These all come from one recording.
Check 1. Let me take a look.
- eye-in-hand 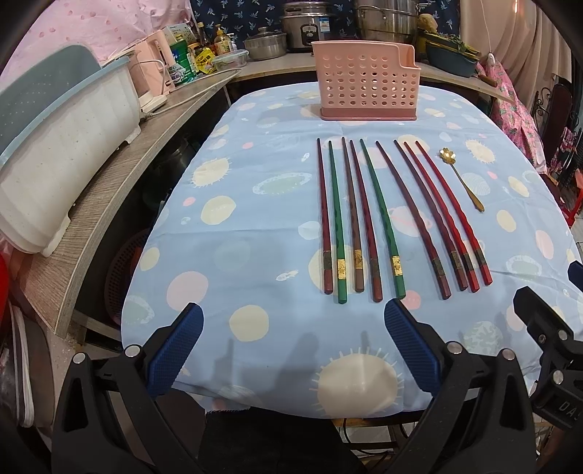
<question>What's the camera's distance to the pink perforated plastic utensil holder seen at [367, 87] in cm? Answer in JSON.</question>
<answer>{"value_cm": 29.9}</answer>
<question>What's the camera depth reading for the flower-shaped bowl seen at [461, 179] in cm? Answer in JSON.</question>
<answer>{"value_cm": 23.6}</answer>
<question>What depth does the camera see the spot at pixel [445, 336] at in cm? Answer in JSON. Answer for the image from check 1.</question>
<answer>{"value_cm": 14.1}</answer>
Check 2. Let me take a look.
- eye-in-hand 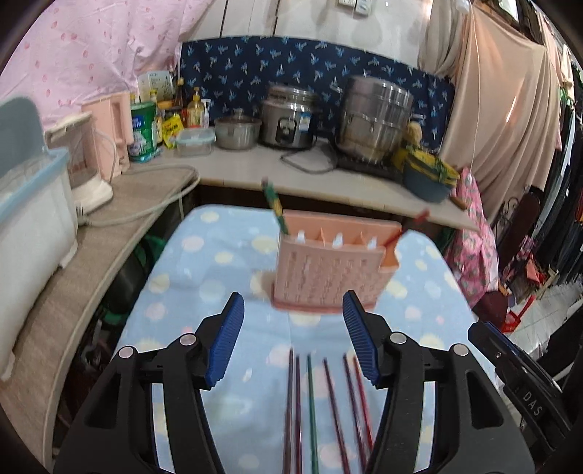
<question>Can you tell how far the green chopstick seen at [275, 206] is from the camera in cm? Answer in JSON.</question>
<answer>{"value_cm": 22.6}</answer>
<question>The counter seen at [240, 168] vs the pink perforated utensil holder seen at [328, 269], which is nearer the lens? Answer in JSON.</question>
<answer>{"value": "pink perforated utensil holder"}</answer>
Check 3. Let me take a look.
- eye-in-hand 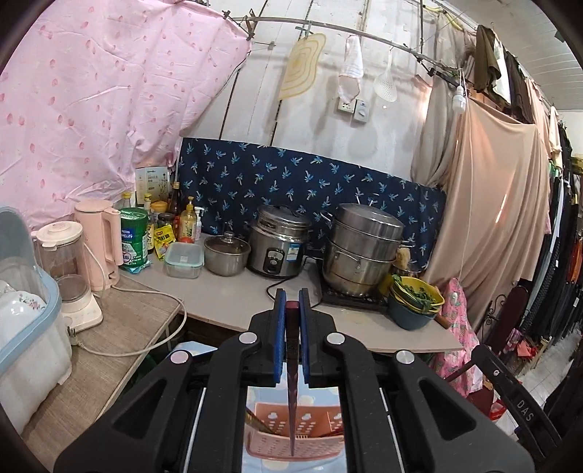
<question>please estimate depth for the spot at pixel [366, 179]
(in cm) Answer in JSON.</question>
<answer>{"value_cm": 104.0}</answer>
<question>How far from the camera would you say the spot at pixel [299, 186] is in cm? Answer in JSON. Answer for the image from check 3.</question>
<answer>{"value_cm": 106.0}</answer>
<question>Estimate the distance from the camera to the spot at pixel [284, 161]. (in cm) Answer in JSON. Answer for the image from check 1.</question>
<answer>{"value_cm": 30.2}</answer>
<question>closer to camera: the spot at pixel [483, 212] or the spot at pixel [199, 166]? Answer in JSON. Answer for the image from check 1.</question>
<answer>{"value": "spot at pixel [483, 212]"}</answer>
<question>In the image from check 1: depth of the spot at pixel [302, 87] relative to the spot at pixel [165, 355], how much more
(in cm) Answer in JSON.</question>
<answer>{"value_cm": 43.3}</answer>
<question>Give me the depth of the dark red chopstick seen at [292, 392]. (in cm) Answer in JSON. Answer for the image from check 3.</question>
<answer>{"value_cm": 11.0}</answer>
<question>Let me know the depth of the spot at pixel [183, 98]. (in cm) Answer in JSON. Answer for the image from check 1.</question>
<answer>{"value_cm": 44.1}</answer>
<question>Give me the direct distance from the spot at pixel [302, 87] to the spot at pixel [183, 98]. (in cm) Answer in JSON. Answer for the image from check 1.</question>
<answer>{"value_cm": 31.0}</answer>
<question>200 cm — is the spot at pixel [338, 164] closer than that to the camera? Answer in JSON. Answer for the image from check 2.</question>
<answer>{"value": true}</answer>
